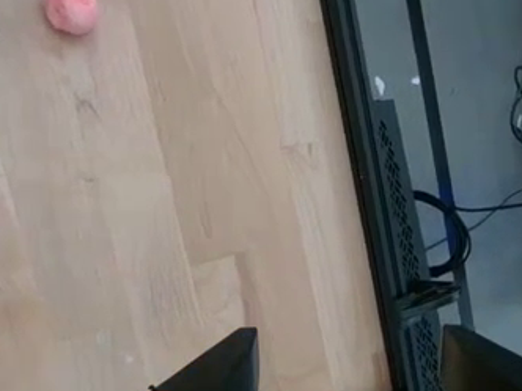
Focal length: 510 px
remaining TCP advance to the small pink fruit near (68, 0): 217 millimetres.
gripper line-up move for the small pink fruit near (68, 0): 138 millimetres to the left; 92 millimetres up.
